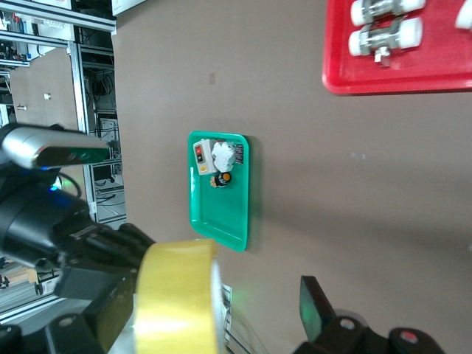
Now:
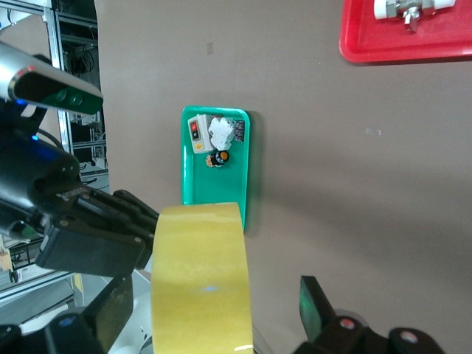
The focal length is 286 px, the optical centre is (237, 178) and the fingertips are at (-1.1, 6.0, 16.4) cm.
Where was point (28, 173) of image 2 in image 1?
[48, 220]
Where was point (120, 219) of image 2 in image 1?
[120, 253]
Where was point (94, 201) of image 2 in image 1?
[101, 238]
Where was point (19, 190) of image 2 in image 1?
[41, 234]
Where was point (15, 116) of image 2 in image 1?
[38, 171]
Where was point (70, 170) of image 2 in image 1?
[81, 213]
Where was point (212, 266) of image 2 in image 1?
[184, 296]
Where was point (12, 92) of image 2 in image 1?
[34, 163]
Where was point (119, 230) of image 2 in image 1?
[119, 262]
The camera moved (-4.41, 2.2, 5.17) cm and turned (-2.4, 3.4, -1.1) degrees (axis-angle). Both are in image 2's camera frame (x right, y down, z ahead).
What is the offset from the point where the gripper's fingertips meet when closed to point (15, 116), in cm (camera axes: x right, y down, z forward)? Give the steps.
Match in image 1: (38, 171)
Lens distortion: small
With the camera's turn undone = (38, 171) rotated by (2.4, -3.4, 1.1) degrees = (12, 154)
Shift in y = 154 - 116 = 38 px
Pixels from centre = 154 - 178 = -24 px
Depth = (focal length · move down - pixels from centre · move ahead) / shift = (286 · 2.2 - (-24) · 5.17) / 38 = (629.2 - (-124.08)) / 38 = 753.28 / 38 = 19.8 cm
Right of the camera ≈ -15.6 cm
Down from the camera ≈ -4.3 cm
Offset = (right, down, depth) - fingertips = (-15.6, -4.3, 19.8) - (-1.1, 6.0, 16.4) = (-14.5, -10.3, 3.4) cm
Is that point where the fingertips would close? no
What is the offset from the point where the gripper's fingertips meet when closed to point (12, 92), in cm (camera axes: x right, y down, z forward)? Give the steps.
Match in image 1: (34, 163)
Lens distortion: small
With the camera's turn undone = (34, 163) rotated by (2.4, -3.4, 1.1) degrees = (7, 146)
Shift in y = 146 - 92 = 54 px
Pixels from centre = 146 - 178 = -32 px
Depth = (focal length · move down - pixels from centre · move ahead) / shift = (286 · 2.2 - (-32) · 5.17) / 54 = (629.2 - (-165.44)) / 54 = 794.64 / 54 = 14.7 cm
Right of the camera ≈ -11.7 cm
Down from the camera ≈ -4.5 cm
Offset = (right, down, depth) - fingertips = (-11.7, -4.5, 14.7) - (-1.1, 6.0, 16.4) = (-10.6, -10.5, -1.7) cm
Is that point where the fingertips would close? no
